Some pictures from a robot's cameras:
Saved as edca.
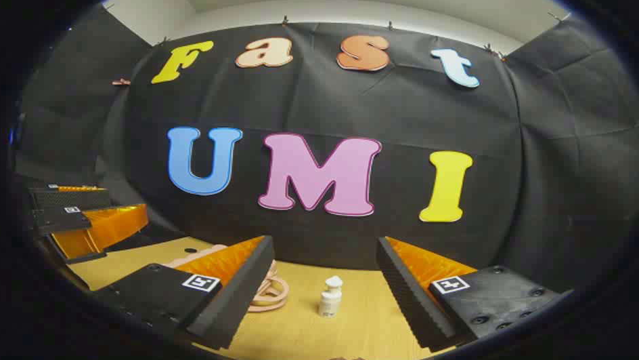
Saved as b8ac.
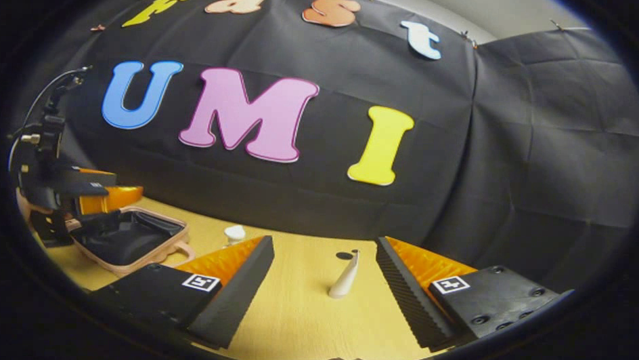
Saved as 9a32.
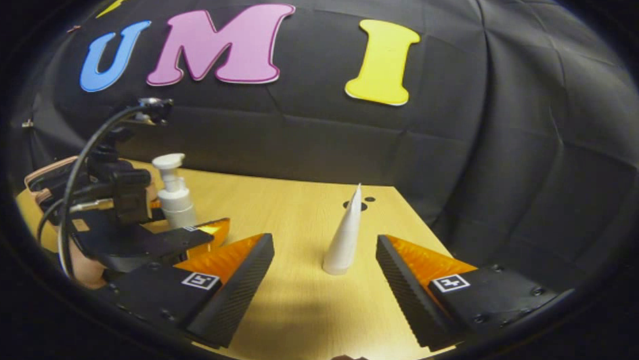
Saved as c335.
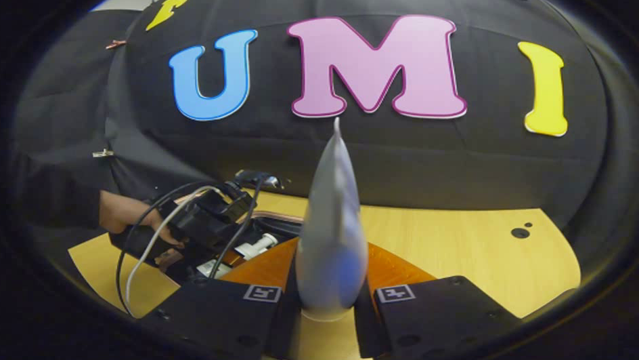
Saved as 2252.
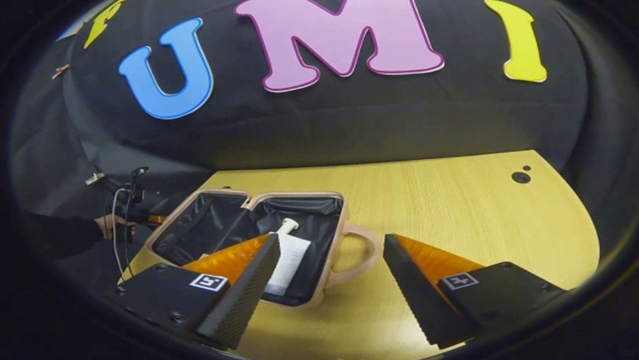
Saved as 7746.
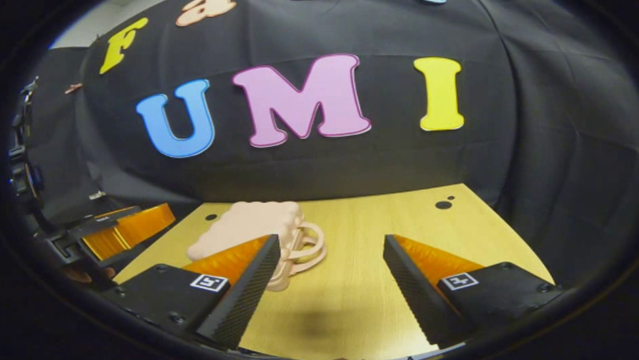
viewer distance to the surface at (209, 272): 98mm
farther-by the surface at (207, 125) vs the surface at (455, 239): 154mm
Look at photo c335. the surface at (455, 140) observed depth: 377mm
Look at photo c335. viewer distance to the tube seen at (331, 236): 71mm
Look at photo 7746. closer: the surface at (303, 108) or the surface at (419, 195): the surface at (303, 108)
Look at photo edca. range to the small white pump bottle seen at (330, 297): 402mm
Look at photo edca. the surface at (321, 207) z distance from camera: 667mm
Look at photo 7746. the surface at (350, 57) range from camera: 506mm
